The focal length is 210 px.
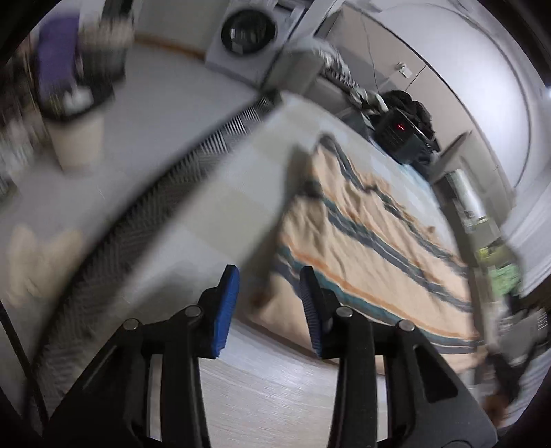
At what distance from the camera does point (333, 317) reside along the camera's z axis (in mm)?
76

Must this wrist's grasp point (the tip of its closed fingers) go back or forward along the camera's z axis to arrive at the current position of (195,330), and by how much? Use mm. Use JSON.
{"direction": "back", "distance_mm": 62}

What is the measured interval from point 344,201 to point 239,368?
0.243m

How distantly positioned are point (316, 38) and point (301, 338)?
1.844 metres

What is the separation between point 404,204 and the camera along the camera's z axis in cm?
45.1

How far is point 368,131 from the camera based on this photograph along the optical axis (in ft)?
3.584

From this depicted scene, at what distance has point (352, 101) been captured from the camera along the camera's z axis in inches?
54.52

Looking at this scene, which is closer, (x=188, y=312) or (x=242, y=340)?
(x=188, y=312)

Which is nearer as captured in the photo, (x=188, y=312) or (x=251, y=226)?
(x=188, y=312)

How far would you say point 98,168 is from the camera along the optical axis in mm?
661

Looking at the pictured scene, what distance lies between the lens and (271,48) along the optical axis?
1437 mm

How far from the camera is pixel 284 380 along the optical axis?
0.139 metres

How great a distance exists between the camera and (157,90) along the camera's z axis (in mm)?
1116

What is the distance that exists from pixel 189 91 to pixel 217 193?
1.456 m

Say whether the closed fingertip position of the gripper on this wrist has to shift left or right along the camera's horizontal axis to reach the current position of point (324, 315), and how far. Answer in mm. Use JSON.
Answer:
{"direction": "right", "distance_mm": 22}

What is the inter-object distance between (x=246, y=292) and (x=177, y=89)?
1.559 meters

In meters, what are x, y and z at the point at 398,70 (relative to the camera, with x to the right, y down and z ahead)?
(1.558, -1.794, 1.748)

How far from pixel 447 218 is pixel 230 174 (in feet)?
3.855

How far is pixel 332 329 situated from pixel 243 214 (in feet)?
0.539

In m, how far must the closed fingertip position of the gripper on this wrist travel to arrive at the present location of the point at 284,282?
0.036

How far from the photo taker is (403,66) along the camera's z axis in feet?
5.505

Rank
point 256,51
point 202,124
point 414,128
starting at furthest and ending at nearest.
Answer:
1. point 256,51
2. point 202,124
3. point 414,128

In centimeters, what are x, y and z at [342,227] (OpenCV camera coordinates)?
(8.8, 1.1, 24.7)

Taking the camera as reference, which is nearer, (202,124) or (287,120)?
(287,120)

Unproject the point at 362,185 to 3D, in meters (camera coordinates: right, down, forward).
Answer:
(0.171, -0.062, 0.363)

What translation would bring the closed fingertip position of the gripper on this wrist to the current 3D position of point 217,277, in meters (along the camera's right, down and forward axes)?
(-0.044, 0.015, 0.040)

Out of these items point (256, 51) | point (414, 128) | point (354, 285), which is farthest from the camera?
point (256, 51)
